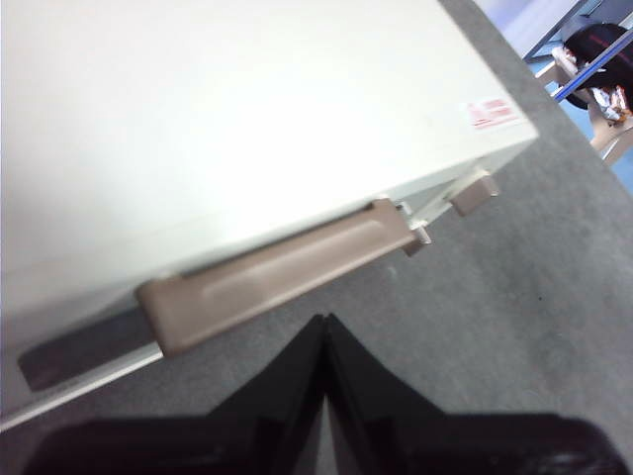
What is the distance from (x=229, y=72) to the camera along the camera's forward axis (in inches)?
7.90

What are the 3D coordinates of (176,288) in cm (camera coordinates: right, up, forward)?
(-5.1, -1.8, 15.7)

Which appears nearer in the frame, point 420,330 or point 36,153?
point 36,153

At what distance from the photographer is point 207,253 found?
16.4 cm

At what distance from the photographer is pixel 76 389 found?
0.728 feet

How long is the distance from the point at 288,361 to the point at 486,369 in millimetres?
419

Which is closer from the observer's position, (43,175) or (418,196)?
(43,175)

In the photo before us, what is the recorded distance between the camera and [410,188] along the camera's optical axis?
231 millimetres

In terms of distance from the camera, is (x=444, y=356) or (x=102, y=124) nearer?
(x=102, y=124)

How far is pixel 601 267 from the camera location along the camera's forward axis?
632 millimetres

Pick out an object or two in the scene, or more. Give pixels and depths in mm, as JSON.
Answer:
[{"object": "handle", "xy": [273, 275], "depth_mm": 172}]

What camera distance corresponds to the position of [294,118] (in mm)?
206

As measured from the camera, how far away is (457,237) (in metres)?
0.533

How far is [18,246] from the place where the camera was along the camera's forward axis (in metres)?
0.141

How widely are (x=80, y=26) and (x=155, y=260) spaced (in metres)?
0.103

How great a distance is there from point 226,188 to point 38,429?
0.754ft

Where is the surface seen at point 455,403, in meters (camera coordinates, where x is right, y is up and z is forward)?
(0.125, -0.157, 0.430)

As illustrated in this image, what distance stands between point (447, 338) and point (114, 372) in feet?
1.078
